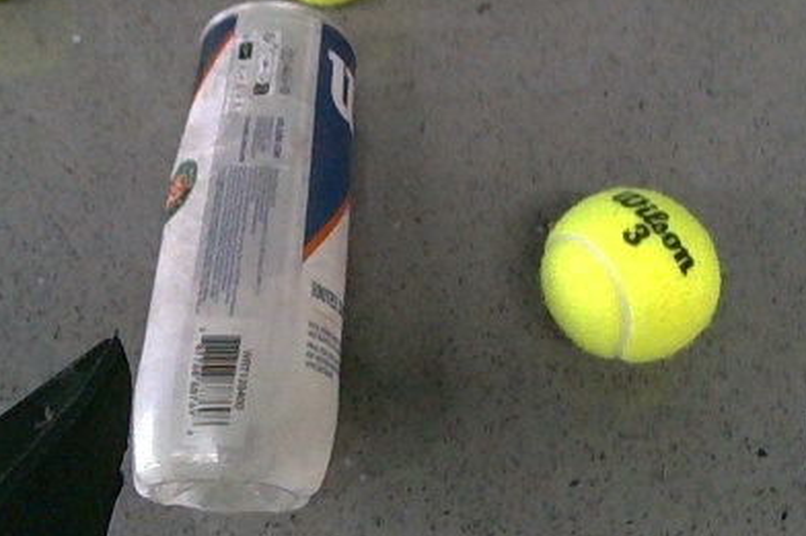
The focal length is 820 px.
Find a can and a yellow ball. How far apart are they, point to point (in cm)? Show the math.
Can: at (237, 385), depth ~ 27.0 cm
Yellow ball: at (630, 261), depth ~ 28.8 cm
Difference across the image ~ 14.0 cm
Depth difference = 28.8 - 27.0 = 1.8 cm
Distance = sqrt(difference across the image**2 + depth difference**2) = sqrt(14.0**2 + 1.8**2) = 14.1 cm
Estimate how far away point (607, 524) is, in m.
0.295
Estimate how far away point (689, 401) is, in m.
0.318
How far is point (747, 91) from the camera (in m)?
0.405
